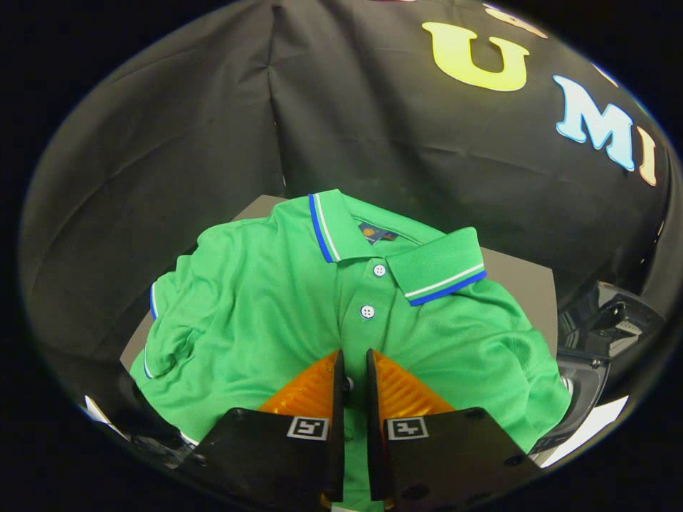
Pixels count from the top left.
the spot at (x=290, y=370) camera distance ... 5 inches
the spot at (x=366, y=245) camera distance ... 8 inches
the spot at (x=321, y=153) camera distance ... 27 inches
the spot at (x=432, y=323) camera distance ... 6 inches
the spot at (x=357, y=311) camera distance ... 6 inches
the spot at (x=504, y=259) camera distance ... 8 inches
